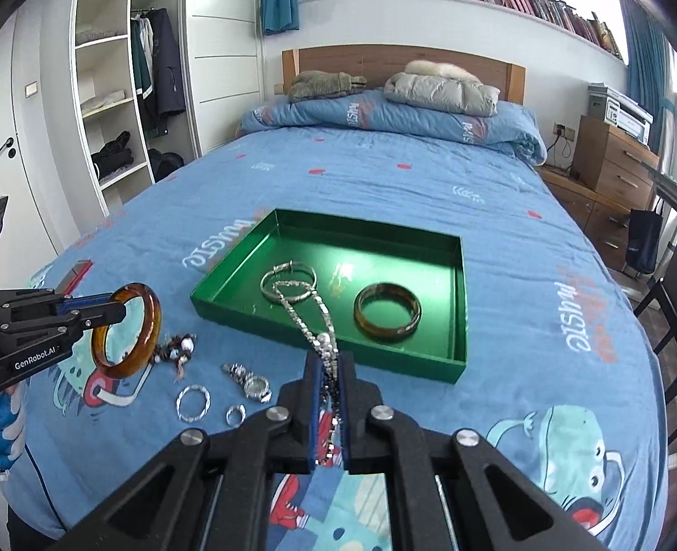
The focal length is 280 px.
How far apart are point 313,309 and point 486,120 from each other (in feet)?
4.042

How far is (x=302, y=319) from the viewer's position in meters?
0.302

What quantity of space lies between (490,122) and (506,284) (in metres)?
1.060

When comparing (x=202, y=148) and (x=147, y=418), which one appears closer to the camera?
(x=147, y=418)

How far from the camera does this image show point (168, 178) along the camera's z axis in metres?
0.822

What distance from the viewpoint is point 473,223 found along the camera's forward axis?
48.6cm

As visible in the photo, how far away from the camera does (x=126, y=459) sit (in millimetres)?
167

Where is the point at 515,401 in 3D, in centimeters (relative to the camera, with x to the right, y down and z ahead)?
(17.4, 12.1, 21.0)

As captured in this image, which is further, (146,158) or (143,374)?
(146,158)

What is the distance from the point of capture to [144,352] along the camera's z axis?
0.140 metres

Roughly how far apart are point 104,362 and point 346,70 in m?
1.883

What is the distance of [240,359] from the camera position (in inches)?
10.41

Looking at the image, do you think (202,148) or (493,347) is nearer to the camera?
(493,347)

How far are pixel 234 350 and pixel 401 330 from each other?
0.176m

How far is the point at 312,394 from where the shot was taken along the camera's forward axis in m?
0.082

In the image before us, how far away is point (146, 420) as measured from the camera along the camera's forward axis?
20.5 centimetres

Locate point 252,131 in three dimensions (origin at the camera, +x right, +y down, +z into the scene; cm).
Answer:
(-46.0, -78.3, 131.1)
